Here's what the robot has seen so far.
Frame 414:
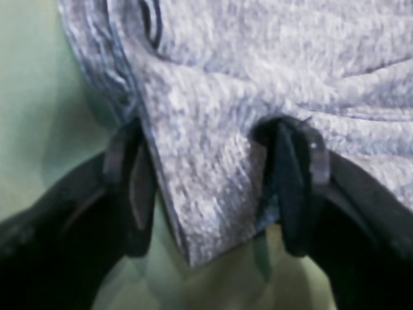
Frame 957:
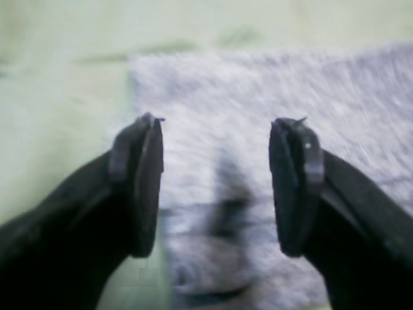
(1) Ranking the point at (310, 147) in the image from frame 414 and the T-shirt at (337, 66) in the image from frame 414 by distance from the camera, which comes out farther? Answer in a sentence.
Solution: Of the point at (310, 147) in the image from frame 414 and the T-shirt at (337, 66) in the image from frame 414, the more remote from the camera is the T-shirt at (337, 66) in the image from frame 414.
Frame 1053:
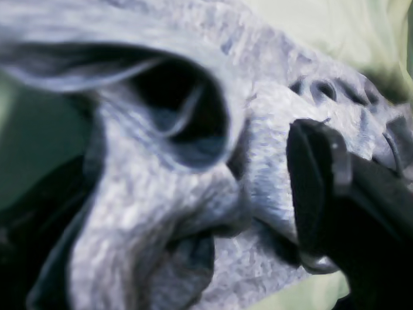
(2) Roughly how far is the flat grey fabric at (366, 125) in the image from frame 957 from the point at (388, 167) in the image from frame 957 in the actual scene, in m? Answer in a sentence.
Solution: The flat grey fabric at (366, 125) in the image from frame 957 and the point at (388, 167) in the image from frame 957 sit about 0.029 meters from each other.
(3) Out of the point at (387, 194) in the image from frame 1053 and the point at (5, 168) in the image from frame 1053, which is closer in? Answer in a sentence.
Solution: Depth-wise, of the point at (387, 194) in the image from frame 1053 and the point at (5, 168) in the image from frame 1053, the nearer is the point at (387, 194) in the image from frame 1053.
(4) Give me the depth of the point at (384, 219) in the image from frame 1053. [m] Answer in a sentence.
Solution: Along the camera's viewing axis, the point at (384, 219) in the image from frame 1053 is 0.064 meters out.
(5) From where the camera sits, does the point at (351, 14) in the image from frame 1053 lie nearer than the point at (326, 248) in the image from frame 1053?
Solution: No
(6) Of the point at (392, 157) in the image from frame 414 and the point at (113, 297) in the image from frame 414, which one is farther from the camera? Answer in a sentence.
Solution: When the point at (113, 297) in the image from frame 414 and the point at (392, 157) in the image from frame 414 are compared by camera distance, the farther is the point at (392, 157) in the image from frame 414.
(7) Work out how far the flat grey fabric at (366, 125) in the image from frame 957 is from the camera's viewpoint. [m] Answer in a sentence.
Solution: In camera coordinates, the flat grey fabric at (366, 125) in the image from frame 957 has a depth of 0.198 meters.
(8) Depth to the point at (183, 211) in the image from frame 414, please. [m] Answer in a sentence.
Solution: The distance from the camera to the point at (183, 211) in the image from frame 414 is 0.096 meters.
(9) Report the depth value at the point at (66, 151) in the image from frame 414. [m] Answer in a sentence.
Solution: From where the picture was taken, the point at (66, 151) in the image from frame 414 is about 0.113 meters away.
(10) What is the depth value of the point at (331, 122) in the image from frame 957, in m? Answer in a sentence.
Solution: The distance between the lens and the point at (331, 122) in the image from frame 957 is 0.196 meters.
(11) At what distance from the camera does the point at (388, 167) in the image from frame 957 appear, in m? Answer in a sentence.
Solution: The camera sees the point at (388, 167) in the image from frame 957 at a depth of 0.187 meters.
